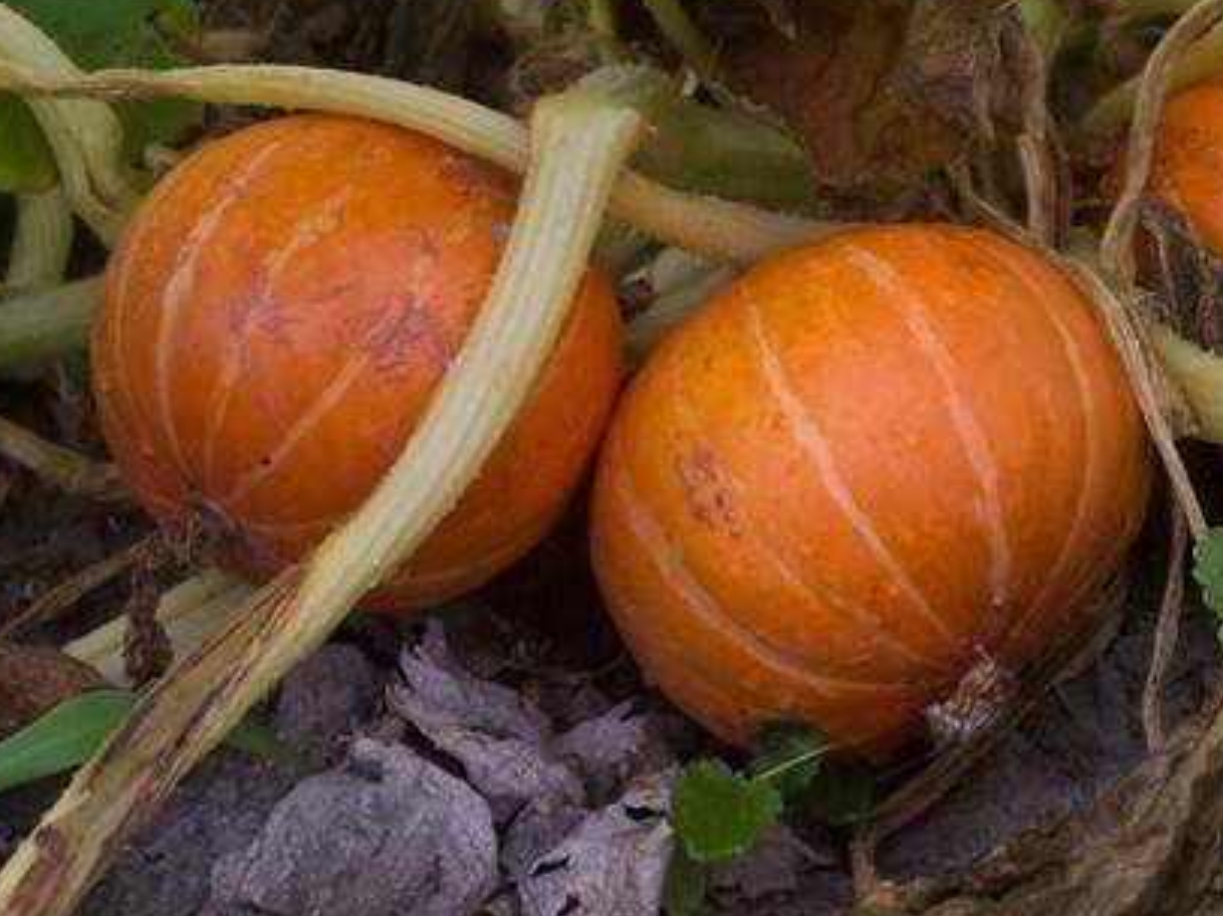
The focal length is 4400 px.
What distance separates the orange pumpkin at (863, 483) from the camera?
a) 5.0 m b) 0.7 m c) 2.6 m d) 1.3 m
d) 1.3 m
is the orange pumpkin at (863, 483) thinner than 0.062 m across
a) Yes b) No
b) No
